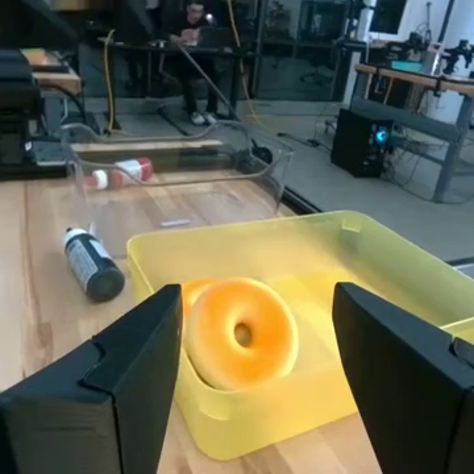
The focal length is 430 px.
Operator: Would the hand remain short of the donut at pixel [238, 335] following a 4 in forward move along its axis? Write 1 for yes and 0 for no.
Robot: 1
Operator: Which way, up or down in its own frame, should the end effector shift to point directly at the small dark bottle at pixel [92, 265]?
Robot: down
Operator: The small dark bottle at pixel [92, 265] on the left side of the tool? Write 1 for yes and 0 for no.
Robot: 1
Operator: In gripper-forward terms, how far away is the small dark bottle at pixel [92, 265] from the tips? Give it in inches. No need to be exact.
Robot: 10
